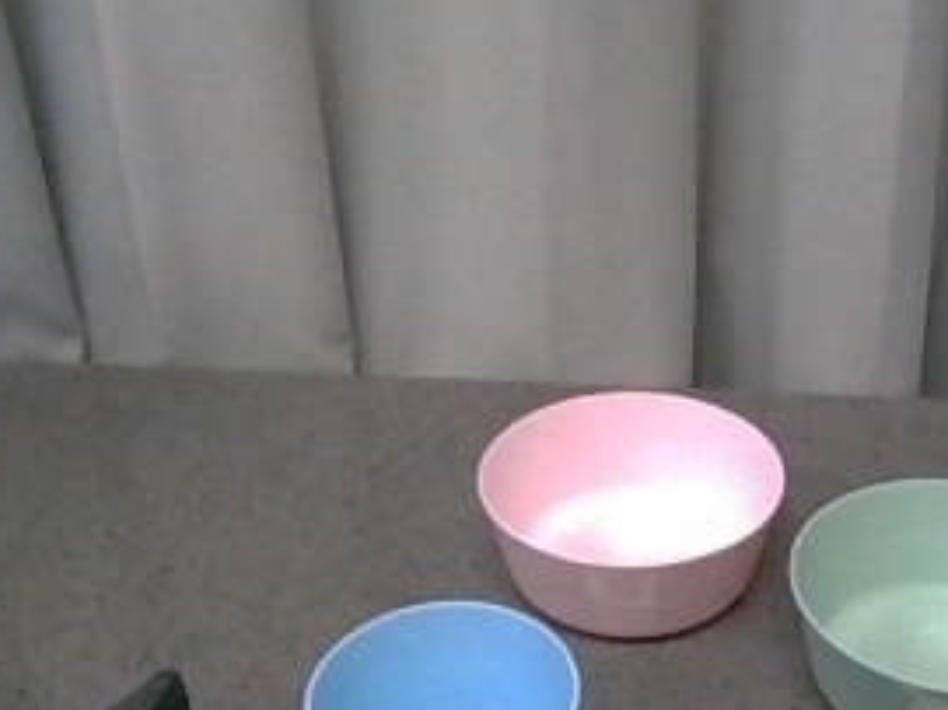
Quick one: depth of the pink bowl, in cm? -> 60.8
Edge to edge, how wide is the pink bowl, in cm? -> 11.3
